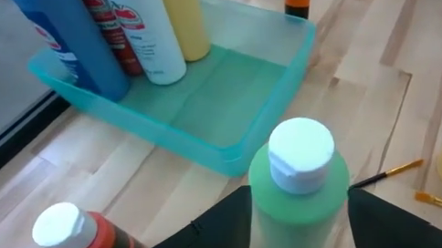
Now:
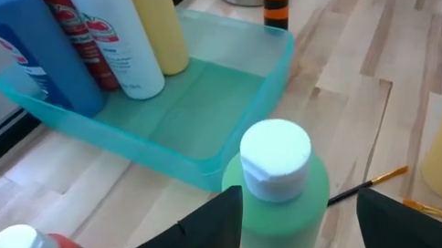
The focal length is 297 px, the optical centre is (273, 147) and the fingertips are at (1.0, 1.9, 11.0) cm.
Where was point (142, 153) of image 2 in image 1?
[164, 138]
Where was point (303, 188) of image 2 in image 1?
[324, 182]
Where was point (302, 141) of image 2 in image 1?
[326, 140]
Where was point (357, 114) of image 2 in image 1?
[374, 105]
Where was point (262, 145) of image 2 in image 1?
[290, 143]
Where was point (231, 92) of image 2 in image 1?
[251, 80]
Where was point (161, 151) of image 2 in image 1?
[183, 137]
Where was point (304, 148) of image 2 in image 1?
[328, 146]
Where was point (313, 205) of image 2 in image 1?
[331, 199]
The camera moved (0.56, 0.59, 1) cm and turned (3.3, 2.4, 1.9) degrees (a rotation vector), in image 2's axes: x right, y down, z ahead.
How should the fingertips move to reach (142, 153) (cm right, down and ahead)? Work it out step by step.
Match in image 1: (164, 138)
Lens distortion: small, but the shift is too small to rely on once the turn is undone
Depth ≈ 26.2 cm
Right of the camera = (x - centre x) * depth / focal length = (142 - 273) * 26.2 / 297 = -11.6 cm
Down from the camera = (y - centre y) * depth / focal length = (153 - 147) * 26.2 / 297 = 0.5 cm
Offset = (right, down, depth) - fingertips = (-11.6, 0.5, 26.2) - (1.0, 1.9, 11.0) = (-12.6, -1.4, 15.2) cm
Would closing now pinch that exact spot? no
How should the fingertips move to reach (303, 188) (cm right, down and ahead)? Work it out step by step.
Match in image 1: (324, 182)
Lens distortion: small
Without the rotation = (324, 182) rotated by (-3.3, -2.4, -1.9) degrees = (313, 198)
Shift in x = 313 - 303 = 10 px
Pixels from centre = 313 - 273 = 40 px
Depth = (focal length * move right - pixels from centre * move ahead) / shift = (297 * 0.56 - 40 * 1) / 10 = (166.32 - 40) / 10 = 126.32 / 10 = 12.6 cm
Right of the camera = (x - centre x) * depth / focal length = (303 - 273) * 12.6 / 297 = 1.3 cm
Down from the camera = (y - centre y) * depth / focal length = (188 - 147) * 12.6 / 297 = 1.7 cm
Offset = (right, down, depth) - fingertips = (1.3, 1.7, 12.6) - (1.0, 1.9, 11.0) = (0.3, -0.2, 1.6) cm
Would closing now pinch that exact spot? no
